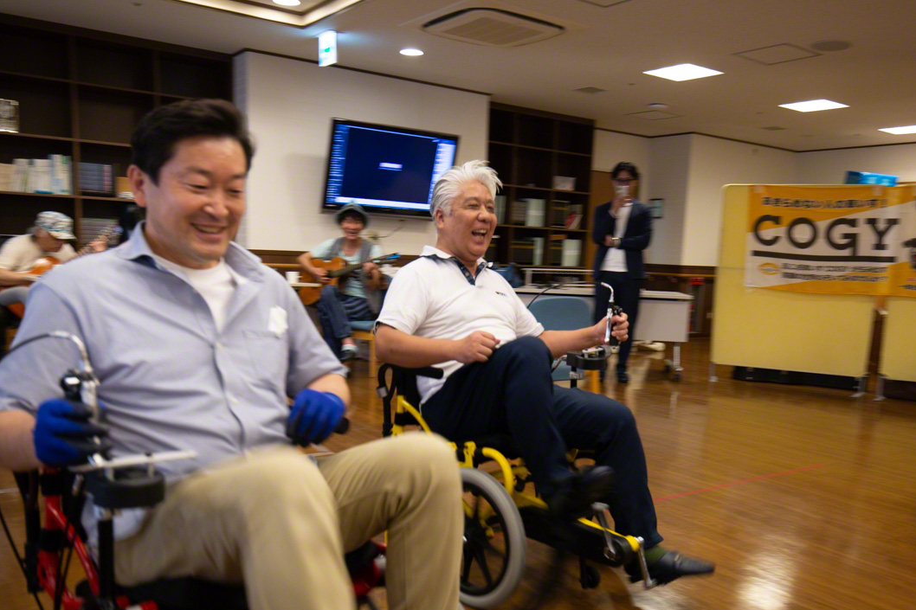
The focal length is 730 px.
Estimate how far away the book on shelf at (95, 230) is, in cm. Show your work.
Edge pixels: (77, 231), (120, 231)
Actual size ≈ 34.9 cm
Size in the image = 120 - 77 = 43 px
Depth = focal length × actual size / size in the image = 730 × 34.9 / 43 = 592.5 cm
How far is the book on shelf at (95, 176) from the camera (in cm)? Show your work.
Edge pixels: (77, 178), (113, 178)
Actual size ≈ 28.6 cm
Size in the image = 113 - 77 = 36 px
Depth = focal length × actual size / size in the image = 730 × 28.6 / 36 = 579.9 cm
